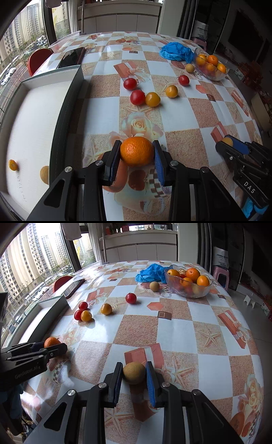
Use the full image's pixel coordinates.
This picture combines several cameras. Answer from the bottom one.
distance camera the spot at pixel x=65, y=343
Use mm.
roughly 174 mm
Compute the depth of the brown fruit seen at x=134, y=372 in camera coordinates. Use mm.
roughly 104 mm
The spot at pixel x=190, y=399 and the brown fruit seen at x=134, y=372: distance? Use mm.
roughly 61 mm
